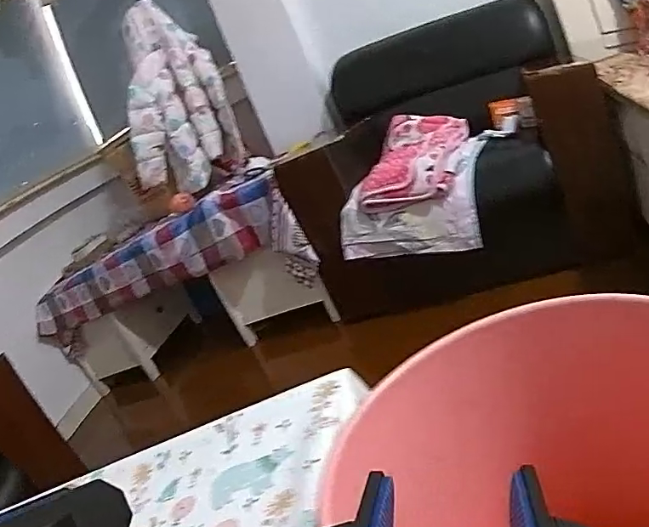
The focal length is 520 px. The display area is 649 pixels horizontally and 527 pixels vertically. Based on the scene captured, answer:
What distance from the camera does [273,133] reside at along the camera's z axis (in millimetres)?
2113

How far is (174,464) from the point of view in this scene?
0.39m

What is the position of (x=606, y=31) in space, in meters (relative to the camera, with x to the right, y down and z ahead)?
(0.899, -0.847, 1.498)

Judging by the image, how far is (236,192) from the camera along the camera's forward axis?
1.58 meters

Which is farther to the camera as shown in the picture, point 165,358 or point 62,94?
point 62,94

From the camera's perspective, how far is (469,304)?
4.607ft

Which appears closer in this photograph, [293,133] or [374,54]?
[374,54]

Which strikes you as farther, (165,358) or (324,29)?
(165,358)

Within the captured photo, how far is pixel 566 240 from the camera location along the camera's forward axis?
1.27 m

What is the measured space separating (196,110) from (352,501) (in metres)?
1.83

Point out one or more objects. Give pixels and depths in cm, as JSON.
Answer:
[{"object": "pink bin", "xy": [567, 403], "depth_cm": 29.1}]

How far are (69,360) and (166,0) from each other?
161.9cm

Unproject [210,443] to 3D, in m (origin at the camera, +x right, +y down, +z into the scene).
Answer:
(-0.093, 0.134, 0.386)

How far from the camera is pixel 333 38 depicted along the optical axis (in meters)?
1.98

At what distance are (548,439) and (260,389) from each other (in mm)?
1328

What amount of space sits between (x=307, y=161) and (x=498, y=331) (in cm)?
119.9

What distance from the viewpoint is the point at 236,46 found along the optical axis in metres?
2.00

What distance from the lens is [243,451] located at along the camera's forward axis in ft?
1.19
